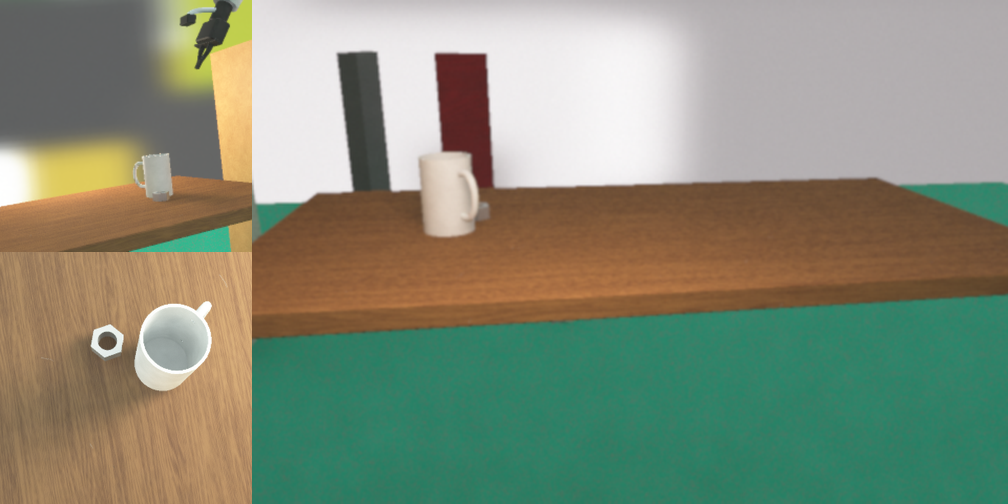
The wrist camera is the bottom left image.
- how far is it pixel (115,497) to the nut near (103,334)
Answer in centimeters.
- 21.1 cm
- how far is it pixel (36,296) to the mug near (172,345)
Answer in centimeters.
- 19.3 cm
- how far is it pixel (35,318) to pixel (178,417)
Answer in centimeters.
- 23.0 cm
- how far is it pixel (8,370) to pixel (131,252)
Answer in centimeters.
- 23.2 cm
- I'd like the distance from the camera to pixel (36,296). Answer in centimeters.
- 48.4 cm
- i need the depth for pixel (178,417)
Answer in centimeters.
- 45.7 cm
